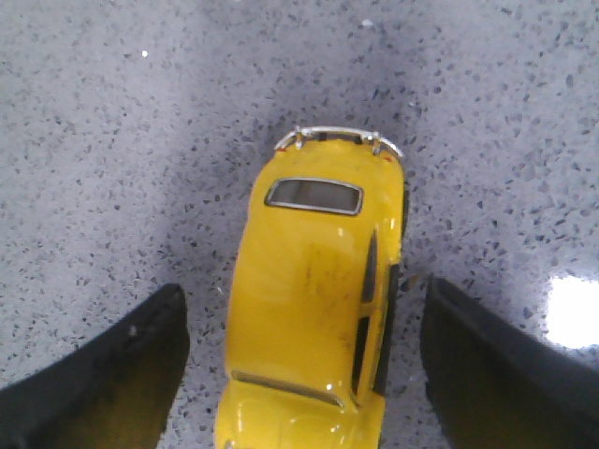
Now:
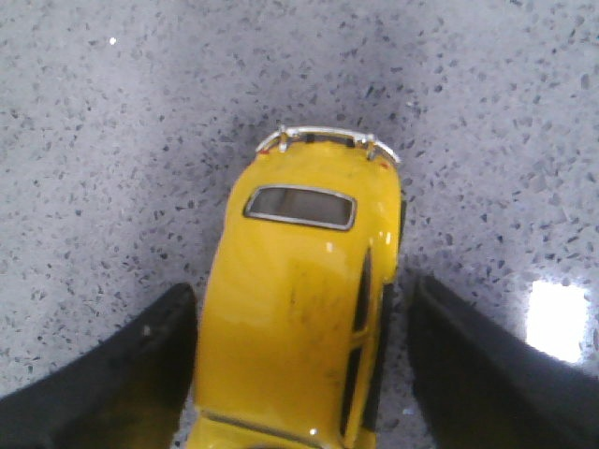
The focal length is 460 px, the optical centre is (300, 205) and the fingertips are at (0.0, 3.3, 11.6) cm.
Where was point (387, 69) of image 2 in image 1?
[390, 73]
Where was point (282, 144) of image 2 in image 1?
[297, 142]
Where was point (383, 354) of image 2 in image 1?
[390, 326]
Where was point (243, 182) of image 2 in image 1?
[264, 176]
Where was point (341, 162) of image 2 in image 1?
[349, 157]
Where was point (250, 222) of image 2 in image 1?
[271, 209]
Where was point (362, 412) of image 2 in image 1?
[372, 375]
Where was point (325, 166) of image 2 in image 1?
[335, 160]
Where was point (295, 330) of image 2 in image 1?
[311, 300]
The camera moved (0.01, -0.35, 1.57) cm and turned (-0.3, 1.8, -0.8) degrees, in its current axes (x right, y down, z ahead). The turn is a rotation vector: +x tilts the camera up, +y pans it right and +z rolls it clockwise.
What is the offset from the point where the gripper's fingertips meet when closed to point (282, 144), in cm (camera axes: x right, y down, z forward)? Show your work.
In image 1: (297, 142)
Lens distortion: small
With the camera's turn undone = (297, 142) rotated by (0.3, -1.8, 0.8) degrees = (283, 139)
Parallax in y = 139 - 144 = -5 px, too small to triangulate
Estimated depth ≈ 10.6 cm
Right of the camera = (x - centre x) * depth / focal length = (282 - 300) * 10.6 / 460 = -0.4 cm
Down from the camera = (y - centre y) * depth / focal length = (144 - 205) * 10.6 / 460 = -1.4 cm
Offset = (right, down, depth) - fingertips = (-0.4, -1.4, 10.6) - (0.0, 3.3, 11.6) = (-0.4, -4.7, -1.0) cm
Would the fingertips close on that exact spot? no
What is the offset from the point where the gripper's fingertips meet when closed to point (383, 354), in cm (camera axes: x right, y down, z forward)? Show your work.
In image 1: (390, 326)
Lens distortion: small
With the camera's turn undone = (390, 326) rotated by (0.3, -1.8, 0.8) degrees = (373, 324)
Parallax in y = 324 - 354 = -30 px
Pixels from centre = 324 - 205 = 119 px
Depth = (focal length * move down - pixels from centre * move ahead) / parallax = (460 * (-0.35) - 119 * 1.57) / (-30) = (-161 - 186.83) / (-30) = -347.83 / (-30) = 11.6 cm
Right of the camera = (x - centre x) * depth / focal length = (383 - 300) * 11.6 / 460 = 2.1 cm
Down from the camera = (y - centre y) * depth / focal length = (354 - 205) * 11.6 / 460 = 3.8 cm
Offset = (right, down, depth) - fingertips = (2.1, 3.8, 11.6) - (0.0, 3.3, 11.6) = (2.1, 0.5, 0.0) cm
Would the fingertips close on that exact spot? maybe
